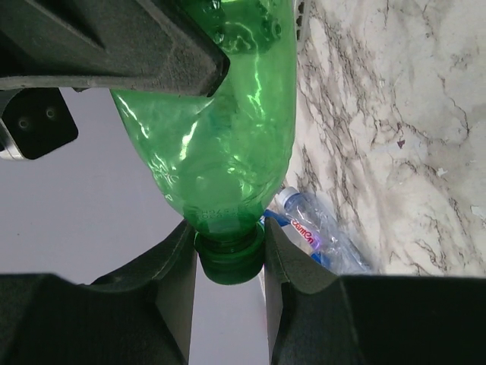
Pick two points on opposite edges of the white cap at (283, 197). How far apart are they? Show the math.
Real size: about 3.3 cm
Opposite edges: (278, 203), (293, 187)
Size in pixels = sqrt((293 - 278)^2 + (203 - 187)^2) = 22 px
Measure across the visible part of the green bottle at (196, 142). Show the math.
Real size: about 5.6 cm
Opposite edges: (132, 142), (292, 142)
Size in pixels = 292 - 132 = 160 px
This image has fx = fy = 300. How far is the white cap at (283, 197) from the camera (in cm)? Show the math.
Depth = focal length * real size / size in pixels = 300 * 3.3 / 22 = 45.0 cm
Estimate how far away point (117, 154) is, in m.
0.690
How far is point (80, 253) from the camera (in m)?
0.652
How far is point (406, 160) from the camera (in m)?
0.280
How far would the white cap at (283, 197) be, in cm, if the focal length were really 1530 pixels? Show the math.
Depth = focal length * real size / size in pixels = 1530 * 3.3 / 22 = 229.5 cm
